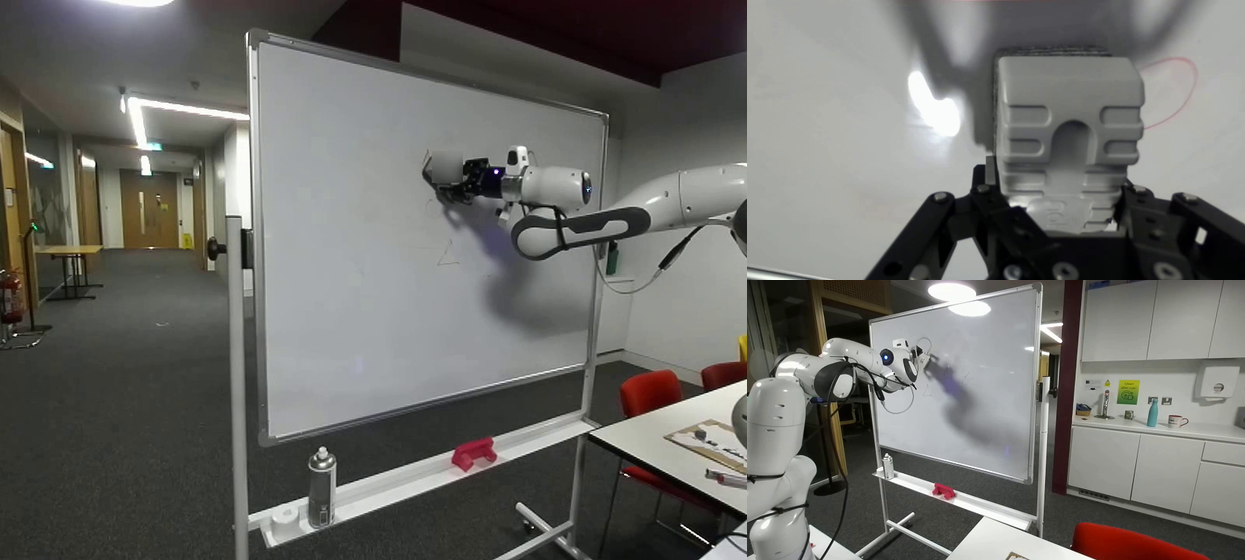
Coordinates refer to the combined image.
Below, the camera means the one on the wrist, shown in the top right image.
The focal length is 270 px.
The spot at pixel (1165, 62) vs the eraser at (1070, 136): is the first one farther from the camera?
Yes
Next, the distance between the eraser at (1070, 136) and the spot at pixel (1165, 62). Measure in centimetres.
~7.8 centimetres
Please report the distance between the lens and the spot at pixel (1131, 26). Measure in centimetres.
~12.8 centimetres
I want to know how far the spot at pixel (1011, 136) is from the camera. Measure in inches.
~4.4 inches
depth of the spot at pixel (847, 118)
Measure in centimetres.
~15.2 centimetres
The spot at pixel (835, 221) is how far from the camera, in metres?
~0.219 metres
